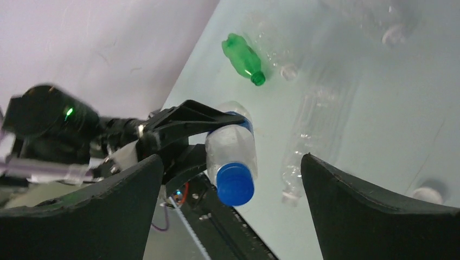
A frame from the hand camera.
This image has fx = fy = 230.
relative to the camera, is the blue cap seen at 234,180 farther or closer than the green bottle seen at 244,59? closer
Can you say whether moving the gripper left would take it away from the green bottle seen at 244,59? yep
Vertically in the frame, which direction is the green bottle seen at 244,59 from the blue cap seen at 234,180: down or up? up
